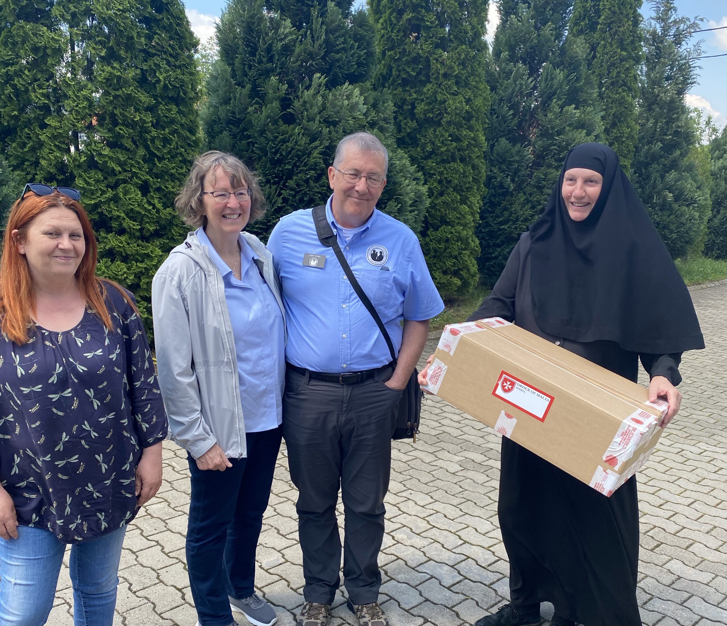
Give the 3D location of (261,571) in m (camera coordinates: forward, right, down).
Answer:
(3.38, -0.55, 1.41)

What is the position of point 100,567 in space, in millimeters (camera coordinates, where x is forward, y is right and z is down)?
(2180, -925, 895)

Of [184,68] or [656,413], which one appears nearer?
[656,413]

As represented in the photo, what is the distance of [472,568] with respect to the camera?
3.45m

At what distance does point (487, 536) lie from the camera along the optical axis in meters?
3.81

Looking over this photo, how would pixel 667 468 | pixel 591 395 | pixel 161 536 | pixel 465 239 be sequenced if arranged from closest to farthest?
pixel 591 395 < pixel 161 536 < pixel 667 468 < pixel 465 239

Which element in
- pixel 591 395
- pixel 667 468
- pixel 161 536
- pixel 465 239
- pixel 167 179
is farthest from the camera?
pixel 465 239

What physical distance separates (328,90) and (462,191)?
131 inches

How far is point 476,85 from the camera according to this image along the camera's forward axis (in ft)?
32.1

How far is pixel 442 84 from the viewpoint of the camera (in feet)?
31.4

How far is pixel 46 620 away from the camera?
2.50 m

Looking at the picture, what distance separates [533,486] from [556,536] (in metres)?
0.24

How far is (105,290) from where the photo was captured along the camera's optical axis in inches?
85.8

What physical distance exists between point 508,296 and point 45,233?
6.34ft

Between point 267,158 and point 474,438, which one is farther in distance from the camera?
point 267,158

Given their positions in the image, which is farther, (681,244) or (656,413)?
(681,244)

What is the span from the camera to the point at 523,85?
11086mm

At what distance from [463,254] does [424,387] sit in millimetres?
7668

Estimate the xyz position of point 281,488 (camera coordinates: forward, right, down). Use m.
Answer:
(4.41, -0.59, 1.25)

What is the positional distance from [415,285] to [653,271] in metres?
1.04

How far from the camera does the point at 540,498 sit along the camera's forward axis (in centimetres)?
278

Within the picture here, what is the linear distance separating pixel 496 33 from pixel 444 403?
318 inches

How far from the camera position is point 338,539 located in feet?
9.83
